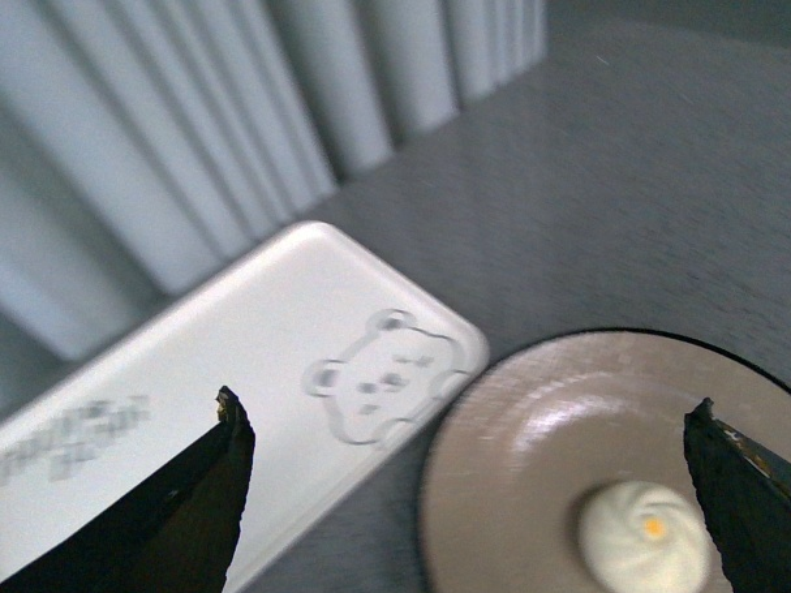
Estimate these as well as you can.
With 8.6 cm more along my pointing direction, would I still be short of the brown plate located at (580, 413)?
yep
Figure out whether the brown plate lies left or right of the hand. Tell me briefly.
Going by the photo, right.
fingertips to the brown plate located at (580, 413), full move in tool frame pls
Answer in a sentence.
Move the gripper 9.1 cm right, 13.7 cm down and 16.7 cm forward.
